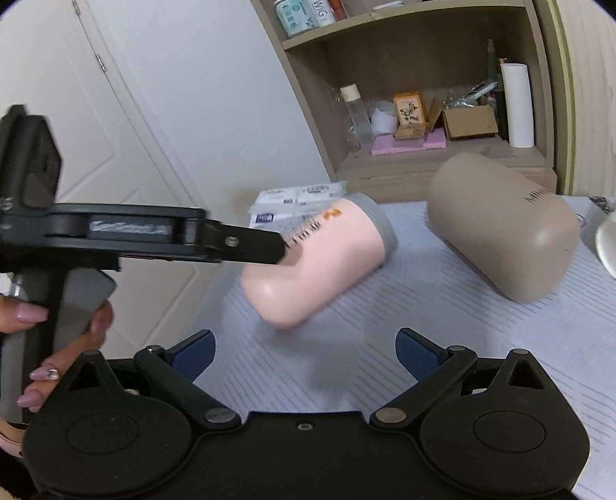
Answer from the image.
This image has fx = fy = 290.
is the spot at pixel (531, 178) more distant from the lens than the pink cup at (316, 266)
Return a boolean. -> True
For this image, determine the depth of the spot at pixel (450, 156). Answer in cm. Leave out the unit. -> 51.6
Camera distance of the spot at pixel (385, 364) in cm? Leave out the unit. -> 16.9
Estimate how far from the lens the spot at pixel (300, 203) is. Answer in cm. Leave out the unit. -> 85.8
